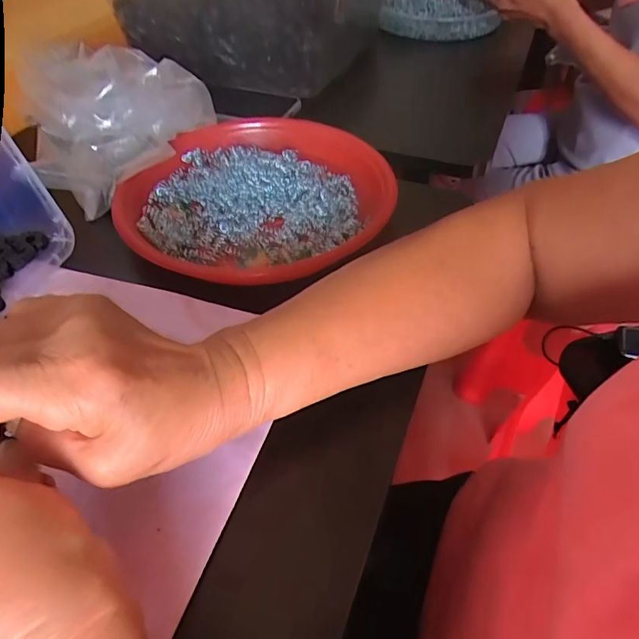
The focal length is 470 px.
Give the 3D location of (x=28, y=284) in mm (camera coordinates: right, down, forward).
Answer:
(-222, -27, 367)

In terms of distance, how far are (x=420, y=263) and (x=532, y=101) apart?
981mm

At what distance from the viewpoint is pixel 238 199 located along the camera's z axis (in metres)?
0.412

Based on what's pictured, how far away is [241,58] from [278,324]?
43.3 centimetres

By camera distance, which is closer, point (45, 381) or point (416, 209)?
point (45, 381)

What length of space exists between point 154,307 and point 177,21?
1.235 ft

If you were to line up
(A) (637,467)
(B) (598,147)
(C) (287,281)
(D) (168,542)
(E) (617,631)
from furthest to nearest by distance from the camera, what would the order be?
(B) (598,147), (C) (287,281), (D) (168,542), (A) (637,467), (E) (617,631)

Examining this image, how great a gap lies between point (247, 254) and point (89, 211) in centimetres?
15.2

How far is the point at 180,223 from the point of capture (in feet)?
1.338

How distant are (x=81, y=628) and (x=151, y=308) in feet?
0.753

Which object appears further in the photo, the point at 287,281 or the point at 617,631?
the point at 287,281

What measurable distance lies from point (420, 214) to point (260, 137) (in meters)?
0.185

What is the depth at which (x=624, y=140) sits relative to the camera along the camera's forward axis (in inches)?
26.97

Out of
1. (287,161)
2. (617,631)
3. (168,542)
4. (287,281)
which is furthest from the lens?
(287,161)

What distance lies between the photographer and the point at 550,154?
0.805 meters

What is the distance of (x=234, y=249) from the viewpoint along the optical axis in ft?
1.275

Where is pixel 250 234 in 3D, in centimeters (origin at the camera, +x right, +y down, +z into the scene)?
(-5.8, -7.1, 39.7)

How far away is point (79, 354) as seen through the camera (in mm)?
174

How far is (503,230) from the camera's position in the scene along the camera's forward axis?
27.3 cm

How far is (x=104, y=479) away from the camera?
191 mm

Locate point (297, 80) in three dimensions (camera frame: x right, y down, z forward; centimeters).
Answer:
(-2.4, -27.5, 54.7)

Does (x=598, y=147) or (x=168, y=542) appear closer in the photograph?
(x=168, y=542)

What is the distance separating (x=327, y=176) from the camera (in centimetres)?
45.3
